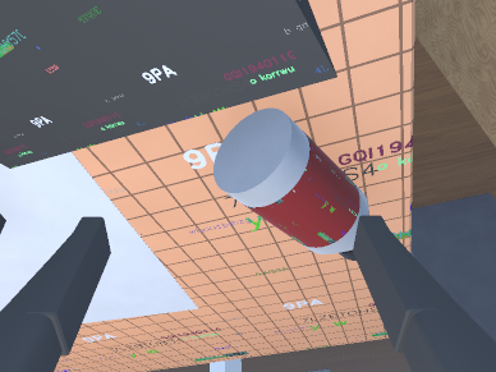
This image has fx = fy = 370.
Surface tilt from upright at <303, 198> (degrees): 64
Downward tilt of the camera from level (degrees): 38
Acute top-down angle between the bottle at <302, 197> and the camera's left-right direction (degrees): 52
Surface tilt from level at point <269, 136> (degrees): 90
